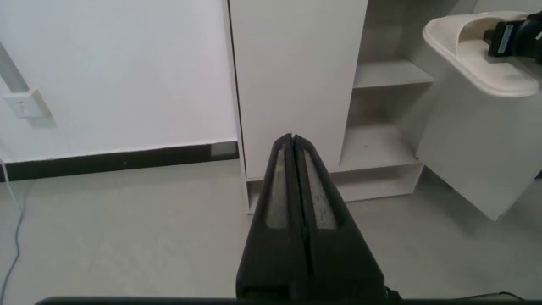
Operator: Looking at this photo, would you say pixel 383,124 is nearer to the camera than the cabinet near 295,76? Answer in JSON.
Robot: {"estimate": false}
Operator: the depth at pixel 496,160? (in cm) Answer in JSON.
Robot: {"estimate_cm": 44.6}
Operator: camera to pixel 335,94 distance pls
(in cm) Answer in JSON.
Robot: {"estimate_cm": 47.2}
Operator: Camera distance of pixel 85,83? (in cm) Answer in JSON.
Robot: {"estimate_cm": 60.7}
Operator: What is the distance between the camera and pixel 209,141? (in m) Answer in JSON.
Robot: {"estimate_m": 0.735}
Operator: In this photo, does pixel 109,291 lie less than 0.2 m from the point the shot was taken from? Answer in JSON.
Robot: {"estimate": false}
